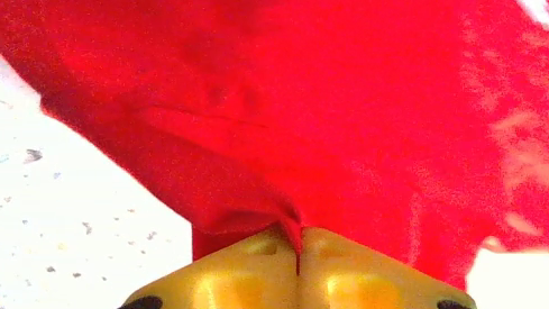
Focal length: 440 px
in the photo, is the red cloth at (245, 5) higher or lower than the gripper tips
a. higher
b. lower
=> a. higher
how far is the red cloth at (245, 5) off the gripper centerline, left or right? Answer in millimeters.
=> left 16 millimeters
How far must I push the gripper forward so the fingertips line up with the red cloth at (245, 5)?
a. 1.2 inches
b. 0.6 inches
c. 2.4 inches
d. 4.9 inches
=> c. 2.4 inches
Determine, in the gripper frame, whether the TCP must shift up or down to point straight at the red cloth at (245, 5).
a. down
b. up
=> b. up
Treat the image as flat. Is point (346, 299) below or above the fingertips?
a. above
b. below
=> b. below
